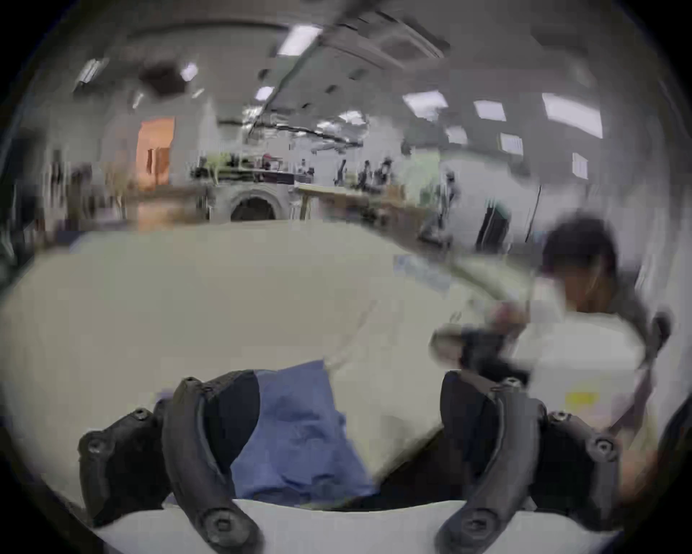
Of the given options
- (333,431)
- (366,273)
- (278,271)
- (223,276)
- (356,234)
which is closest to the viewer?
(333,431)

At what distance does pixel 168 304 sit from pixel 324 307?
357mm

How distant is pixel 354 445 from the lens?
22.0cm

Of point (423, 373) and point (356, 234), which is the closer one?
point (423, 373)

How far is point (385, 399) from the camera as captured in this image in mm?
307

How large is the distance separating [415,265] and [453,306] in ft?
1.18

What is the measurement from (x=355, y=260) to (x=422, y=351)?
48.4 cm

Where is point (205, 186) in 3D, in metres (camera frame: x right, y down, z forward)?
(-1.010, -0.657, 1.158)

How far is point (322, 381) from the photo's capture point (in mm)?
300

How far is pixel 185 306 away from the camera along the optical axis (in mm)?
332

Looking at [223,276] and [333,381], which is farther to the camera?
[223,276]

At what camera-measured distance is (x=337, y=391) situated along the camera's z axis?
11.78 inches

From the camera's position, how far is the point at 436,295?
0.77 meters

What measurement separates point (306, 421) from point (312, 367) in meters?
0.10

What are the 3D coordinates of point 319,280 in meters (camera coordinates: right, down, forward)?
(-0.081, 0.007, 0.607)

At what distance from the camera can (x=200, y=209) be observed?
4.411 feet

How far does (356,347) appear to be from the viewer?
1.320ft

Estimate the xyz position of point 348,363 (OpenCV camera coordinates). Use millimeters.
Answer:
(3, 158, 358)

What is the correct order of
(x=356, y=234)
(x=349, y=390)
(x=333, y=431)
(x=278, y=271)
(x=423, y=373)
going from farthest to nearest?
(x=356, y=234) → (x=278, y=271) → (x=423, y=373) → (x=349, y=390) → (x=333, y=431)

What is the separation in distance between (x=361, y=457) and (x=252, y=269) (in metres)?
0.51

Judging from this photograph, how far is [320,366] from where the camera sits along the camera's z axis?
0.33 m

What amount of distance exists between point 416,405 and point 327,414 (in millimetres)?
165

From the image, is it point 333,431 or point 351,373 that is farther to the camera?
point 351,373
